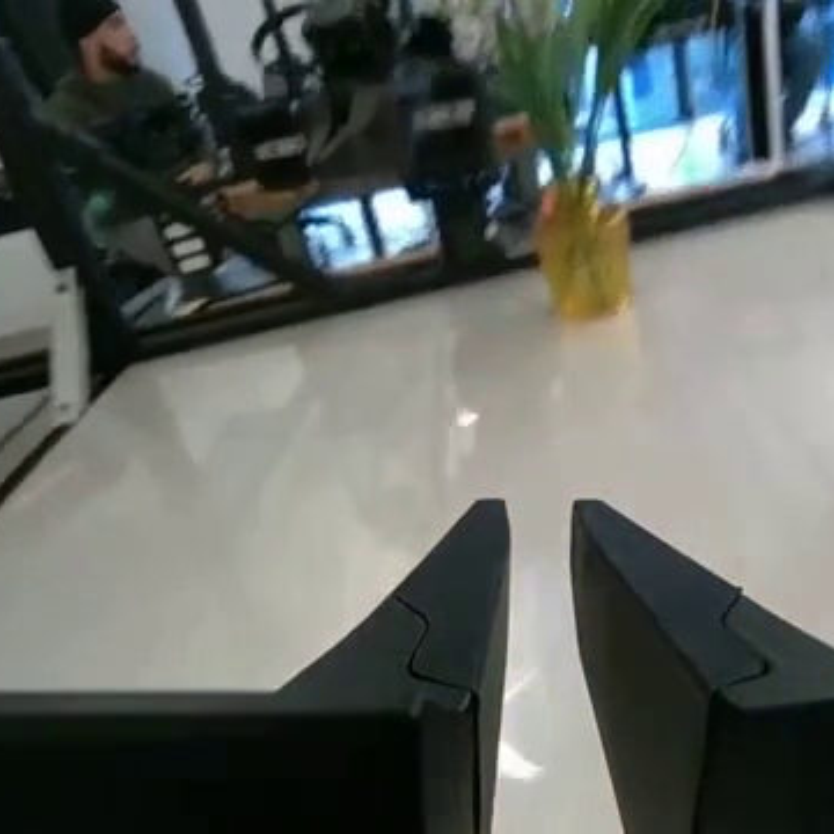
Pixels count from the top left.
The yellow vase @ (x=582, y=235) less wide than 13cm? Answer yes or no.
yes
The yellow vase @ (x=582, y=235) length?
11.6cm
